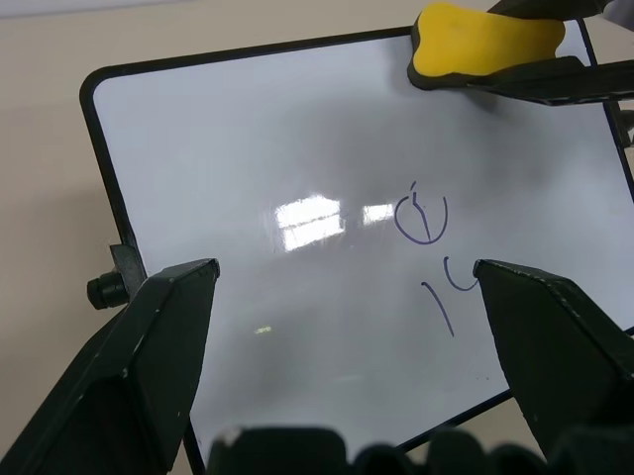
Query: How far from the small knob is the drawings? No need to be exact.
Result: About 6 in apart.
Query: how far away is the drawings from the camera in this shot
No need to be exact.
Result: 8 in.
